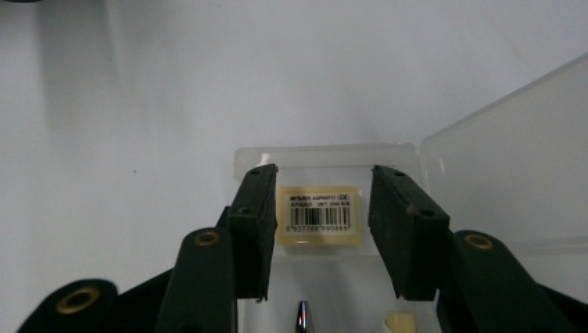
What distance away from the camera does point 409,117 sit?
14.4 cm

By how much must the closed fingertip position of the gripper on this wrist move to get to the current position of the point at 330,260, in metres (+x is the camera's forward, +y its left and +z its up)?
(0.012, -0.006, -0.032)

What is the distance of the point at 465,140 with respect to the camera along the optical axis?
12.2 cm

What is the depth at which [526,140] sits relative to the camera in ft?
0.312

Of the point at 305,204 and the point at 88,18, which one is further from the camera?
the point at 88,18

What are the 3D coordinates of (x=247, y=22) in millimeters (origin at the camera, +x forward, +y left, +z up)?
(171, 26, 82)

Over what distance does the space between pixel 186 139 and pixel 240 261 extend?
0.307ft

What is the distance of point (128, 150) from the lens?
0.147 metres

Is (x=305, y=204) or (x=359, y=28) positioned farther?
(x=359, y=28)

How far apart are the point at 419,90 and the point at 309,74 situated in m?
0.055

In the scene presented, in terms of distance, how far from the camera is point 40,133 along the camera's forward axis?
153 millimetres

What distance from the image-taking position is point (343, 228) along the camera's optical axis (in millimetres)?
113

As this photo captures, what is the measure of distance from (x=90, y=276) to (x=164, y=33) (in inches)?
5.16

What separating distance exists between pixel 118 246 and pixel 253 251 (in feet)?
0.302

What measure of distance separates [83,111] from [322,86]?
0.125 metres

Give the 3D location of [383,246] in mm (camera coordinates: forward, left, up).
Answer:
(80, -24, -21)

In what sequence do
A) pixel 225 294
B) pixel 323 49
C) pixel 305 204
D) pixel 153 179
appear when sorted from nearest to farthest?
pixel 225 294
pixel 305 204
pixel 153 179
pixel 323 49

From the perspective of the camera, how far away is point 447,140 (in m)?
0.135

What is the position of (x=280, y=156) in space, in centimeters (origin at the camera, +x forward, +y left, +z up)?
(14.0, 0.6, 0.5)

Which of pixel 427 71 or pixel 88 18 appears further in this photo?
pixel 88 18

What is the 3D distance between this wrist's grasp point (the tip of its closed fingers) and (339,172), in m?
0.023

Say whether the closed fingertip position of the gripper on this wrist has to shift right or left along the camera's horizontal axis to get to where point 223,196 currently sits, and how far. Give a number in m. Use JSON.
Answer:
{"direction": "left", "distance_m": 0.040}

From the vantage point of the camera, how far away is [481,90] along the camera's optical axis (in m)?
0.147

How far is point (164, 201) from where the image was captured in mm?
137

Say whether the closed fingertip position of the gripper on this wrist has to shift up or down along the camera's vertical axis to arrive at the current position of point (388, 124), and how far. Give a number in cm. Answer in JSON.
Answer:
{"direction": "up", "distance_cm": 2.7}

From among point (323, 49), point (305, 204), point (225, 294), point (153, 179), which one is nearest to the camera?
point (225, 294)

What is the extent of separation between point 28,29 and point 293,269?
0.679 feet
